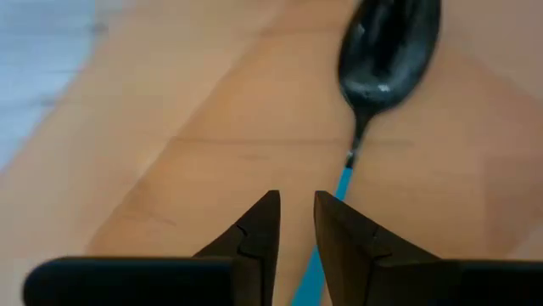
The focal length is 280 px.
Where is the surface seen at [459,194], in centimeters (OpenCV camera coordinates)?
(8.8, 1.9, 12.9)

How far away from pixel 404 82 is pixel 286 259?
0.105 m

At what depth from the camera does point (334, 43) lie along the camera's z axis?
0.486ft

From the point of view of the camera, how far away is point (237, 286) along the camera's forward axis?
37 millimetres

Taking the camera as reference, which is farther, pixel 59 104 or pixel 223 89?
pixel 59 104

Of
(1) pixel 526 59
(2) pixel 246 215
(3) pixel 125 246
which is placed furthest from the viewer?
(3) pixel 125 246

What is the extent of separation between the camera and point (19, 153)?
0.190 metres

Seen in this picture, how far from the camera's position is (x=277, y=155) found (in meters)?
0.151

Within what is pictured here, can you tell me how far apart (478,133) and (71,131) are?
23.6 centimetres

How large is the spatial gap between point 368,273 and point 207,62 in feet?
0.473

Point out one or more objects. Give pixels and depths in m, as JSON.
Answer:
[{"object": "dark bowl", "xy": [386, 42], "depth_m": 0.126}]

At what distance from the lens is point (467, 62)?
0.439ft

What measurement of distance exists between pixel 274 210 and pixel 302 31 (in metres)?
0.109

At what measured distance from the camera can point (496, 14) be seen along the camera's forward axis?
13.1 cm

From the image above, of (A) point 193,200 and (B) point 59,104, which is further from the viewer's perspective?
(B) point 59,104

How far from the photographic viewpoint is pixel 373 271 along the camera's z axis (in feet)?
0.189

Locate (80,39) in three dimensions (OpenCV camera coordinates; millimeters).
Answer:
(-130, -78, 186)

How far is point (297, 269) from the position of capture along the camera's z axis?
0.142 m
